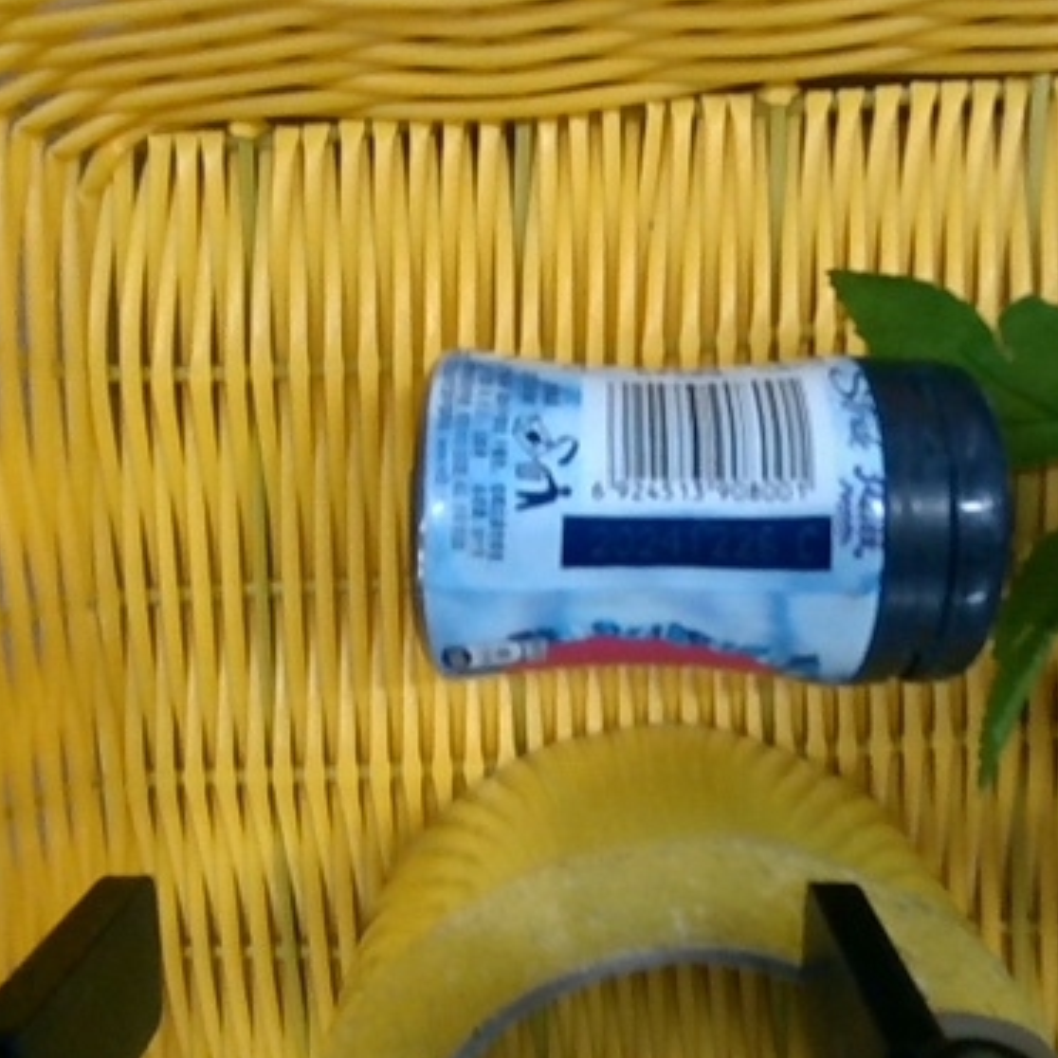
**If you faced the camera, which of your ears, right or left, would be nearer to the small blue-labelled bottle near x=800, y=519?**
left

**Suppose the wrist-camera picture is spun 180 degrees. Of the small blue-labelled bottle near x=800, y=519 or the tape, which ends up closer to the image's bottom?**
the small blue-labelled bottle

